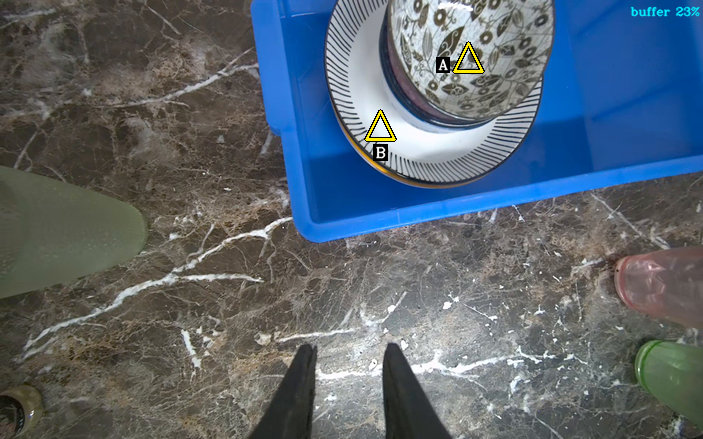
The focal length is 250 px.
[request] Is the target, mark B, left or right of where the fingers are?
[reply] right
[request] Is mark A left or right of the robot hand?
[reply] right
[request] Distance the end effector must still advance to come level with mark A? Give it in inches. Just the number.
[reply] 7.1
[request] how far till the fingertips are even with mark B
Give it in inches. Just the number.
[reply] 7.4
